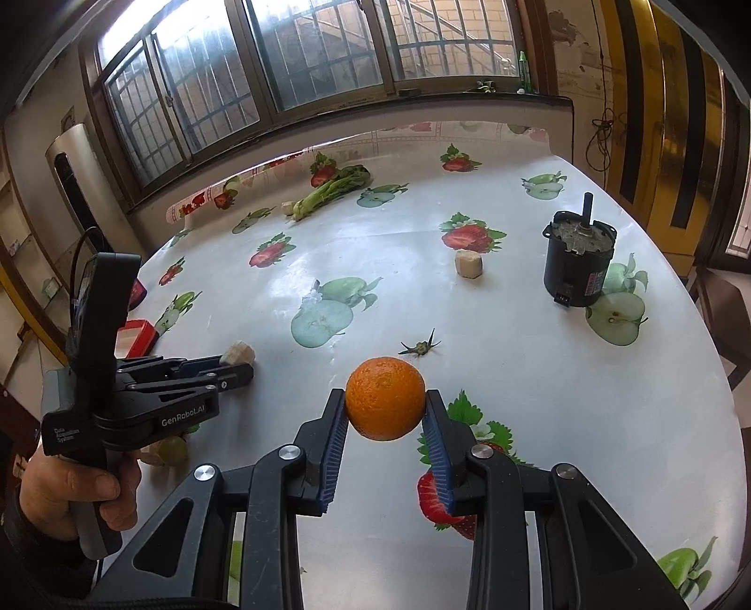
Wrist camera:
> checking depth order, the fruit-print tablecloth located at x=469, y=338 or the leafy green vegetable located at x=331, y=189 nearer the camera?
fruit-print tablecloth
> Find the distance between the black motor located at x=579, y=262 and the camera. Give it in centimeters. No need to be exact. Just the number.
18
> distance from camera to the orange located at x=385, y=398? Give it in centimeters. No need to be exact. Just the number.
10
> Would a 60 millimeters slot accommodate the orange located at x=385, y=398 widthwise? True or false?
True
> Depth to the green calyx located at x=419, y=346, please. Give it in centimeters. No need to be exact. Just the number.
22
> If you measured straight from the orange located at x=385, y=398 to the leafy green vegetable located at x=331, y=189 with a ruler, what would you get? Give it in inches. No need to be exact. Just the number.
17
